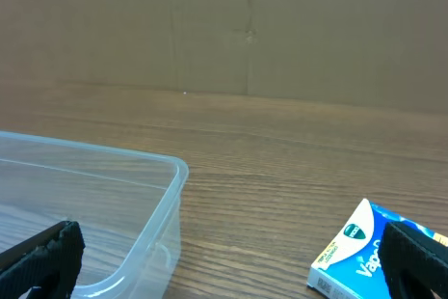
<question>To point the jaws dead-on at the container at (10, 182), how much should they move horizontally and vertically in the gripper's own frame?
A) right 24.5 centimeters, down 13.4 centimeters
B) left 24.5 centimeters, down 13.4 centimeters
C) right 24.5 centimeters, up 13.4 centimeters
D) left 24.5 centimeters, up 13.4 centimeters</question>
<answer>B</answer>
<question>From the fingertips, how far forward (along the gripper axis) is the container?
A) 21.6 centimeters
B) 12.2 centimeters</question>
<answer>A</answer>
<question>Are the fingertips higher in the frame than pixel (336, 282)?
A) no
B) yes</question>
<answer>B</answer>
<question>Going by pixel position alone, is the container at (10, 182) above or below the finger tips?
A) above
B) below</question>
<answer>A</answer>
